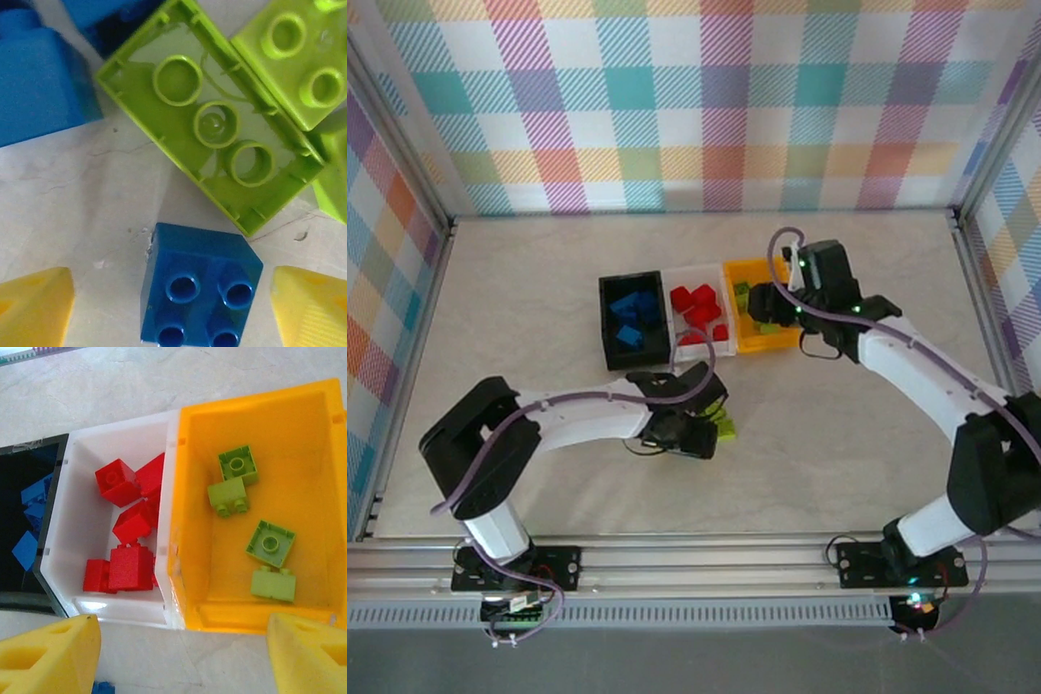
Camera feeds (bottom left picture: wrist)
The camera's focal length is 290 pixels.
Compared with the jaws, the white bin near x=80, y=527 is off to the left.
Along the gripper's pointing direction, the white bin near x=80, y=527 lies ahead of the fingertips by 7.0 inches.
The orange-yellow bin near x=311, y=477 sits 8.5 inches from the gripper's fingertips.
